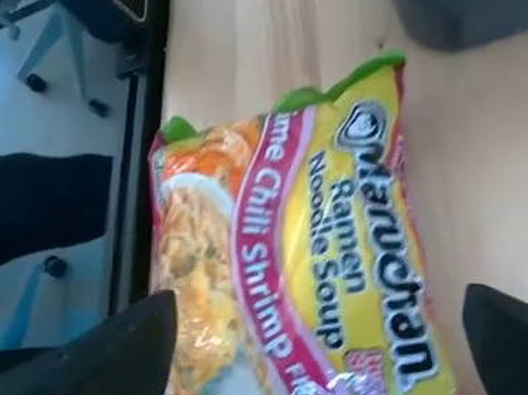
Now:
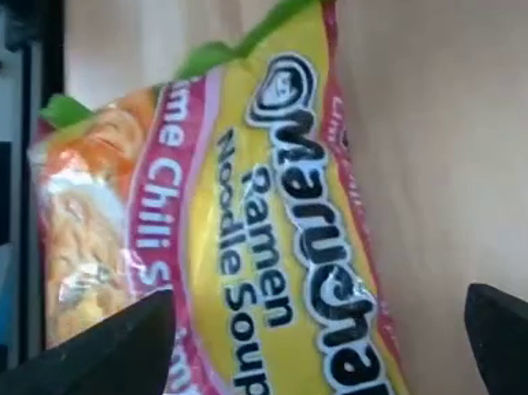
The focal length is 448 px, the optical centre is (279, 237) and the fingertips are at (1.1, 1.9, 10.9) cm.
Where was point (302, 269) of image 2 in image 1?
[373, 253]
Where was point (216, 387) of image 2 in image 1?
[301, 335]
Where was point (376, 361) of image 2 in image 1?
[423, 324]
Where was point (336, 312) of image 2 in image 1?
[396, 286]
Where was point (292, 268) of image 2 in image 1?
[366, 251]
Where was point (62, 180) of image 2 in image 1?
[181, 180]
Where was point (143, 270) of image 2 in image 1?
[246, 249]
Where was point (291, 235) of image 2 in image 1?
[366, 228]
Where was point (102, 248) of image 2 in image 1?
[213, 232]
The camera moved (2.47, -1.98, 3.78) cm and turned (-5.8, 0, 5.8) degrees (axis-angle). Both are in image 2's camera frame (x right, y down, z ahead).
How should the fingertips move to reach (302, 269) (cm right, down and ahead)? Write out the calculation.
Same point in image 1: (373, 253)
Lens distortion: small
With the camera's turn undone = (373, 253) rotated by (5.8, 0, -5.8) degrees = (372, 198)
Shift in y = 198 - 269 = -71 px
Pixels from centre = 198 - 237 = -39 px
Depth = (focal length × move down - pixels from centre × move ahead) / shift = (448 × (-1.98) - (-39) × 3.78) / (-71) = (-887.04 - (-147.42)) / (-71) = -739.62 / (-71) = 10.4 cm
Right of the camera = (x - centre x) × depth / focal length = (302 - 279) × 10.4 / 448 = 0.5 cm
Down from the camera = (y - centre y) × depth / focal length = (269 - 237) × 10.4 / 448 = 0.7 cm
Offset = (right, down, depth) - fingertips = (0.5, 0.7, 10.4) - (1.1, 1.9, 10.9) = (-0.6, -1.2, -0.5) cm
Is that point where the fingertips would close? maybe
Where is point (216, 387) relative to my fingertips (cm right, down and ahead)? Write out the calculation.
Same point in image 1: (301, 335)
Lens distortion: small
With the camera's turn undone = (301, 335) rotated by (5.8, 0, -5.8) degrees = (308, 286)
Shift in y = 286 - 387 = -101 px
Pixels from centre = 286 - 237 = 49 px
Depth = (focal length × move down - pixels from centre × move ahead) / shift = (448 × (-1.98) - 49 × 3.78) / (-101) = (-887.04 - 185.22) / (-101) = -1072.26 / (-101) = 10.6 cm
Right of the camera = (x - centre x) × depth / focal length = (216 - 279) × 10.6 / 448 = -1.5 cm
Down from the camera = (y - centre y) × depth / focal length = (387 - 237) × 10.6 / 448 = 3.5 cm
Offset = (right, down, depth) - fingertips = (-1.5, 3.5, 10.6) - (1.1, 1.9, 10.9) = (-2.6, 1.6, -0.3) cm
Is that point where the fingertips would close? maybe
